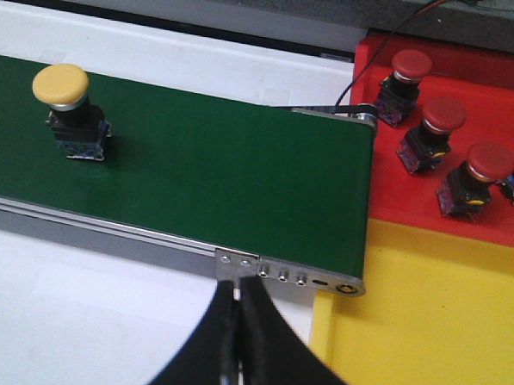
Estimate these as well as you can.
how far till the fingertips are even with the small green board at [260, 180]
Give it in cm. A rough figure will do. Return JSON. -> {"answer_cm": 24}
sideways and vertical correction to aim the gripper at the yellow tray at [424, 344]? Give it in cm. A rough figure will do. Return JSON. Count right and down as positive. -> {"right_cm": 15, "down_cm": 16}
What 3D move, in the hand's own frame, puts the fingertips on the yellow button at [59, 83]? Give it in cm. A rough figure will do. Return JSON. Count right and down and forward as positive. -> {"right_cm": -13, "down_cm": -4, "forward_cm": 21}
